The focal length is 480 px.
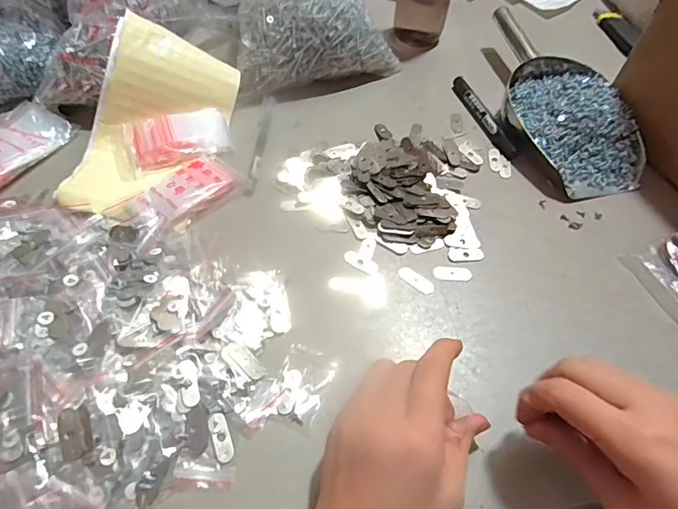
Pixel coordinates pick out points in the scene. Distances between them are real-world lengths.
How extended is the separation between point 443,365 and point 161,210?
0.283 meters

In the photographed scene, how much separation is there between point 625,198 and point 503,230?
14.2 cm

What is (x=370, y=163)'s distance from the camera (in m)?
0.480

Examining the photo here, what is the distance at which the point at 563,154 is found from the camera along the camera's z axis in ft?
1.631

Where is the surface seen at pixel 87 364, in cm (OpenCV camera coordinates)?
(-17.6, 7.7, 33.8)

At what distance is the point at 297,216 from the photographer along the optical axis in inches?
17.79

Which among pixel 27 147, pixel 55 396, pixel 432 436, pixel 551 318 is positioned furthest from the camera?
pixel 27 147

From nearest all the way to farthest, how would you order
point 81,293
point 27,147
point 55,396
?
point 55,396
point 81,293
point 27,147

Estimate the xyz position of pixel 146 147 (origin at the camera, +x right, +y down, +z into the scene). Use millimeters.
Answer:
(-189, -107, 469)

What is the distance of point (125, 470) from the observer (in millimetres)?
318

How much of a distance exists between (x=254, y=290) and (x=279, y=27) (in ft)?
0.967

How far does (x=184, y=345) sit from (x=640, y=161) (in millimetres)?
479

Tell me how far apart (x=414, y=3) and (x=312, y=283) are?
395mm

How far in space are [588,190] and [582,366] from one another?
269mm

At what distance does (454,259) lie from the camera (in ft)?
1.435

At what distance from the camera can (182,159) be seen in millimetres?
476

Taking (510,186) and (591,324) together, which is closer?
(591,324)

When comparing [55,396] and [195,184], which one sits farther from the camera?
[195,184]

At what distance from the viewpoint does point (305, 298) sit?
15.90 inches

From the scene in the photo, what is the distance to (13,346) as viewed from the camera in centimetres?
33.6

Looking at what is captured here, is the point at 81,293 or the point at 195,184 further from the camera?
the point at 195,184

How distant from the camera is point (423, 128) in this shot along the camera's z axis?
20.96 inches

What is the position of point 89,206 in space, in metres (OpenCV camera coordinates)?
(-0.226, -0.044, 0.433)
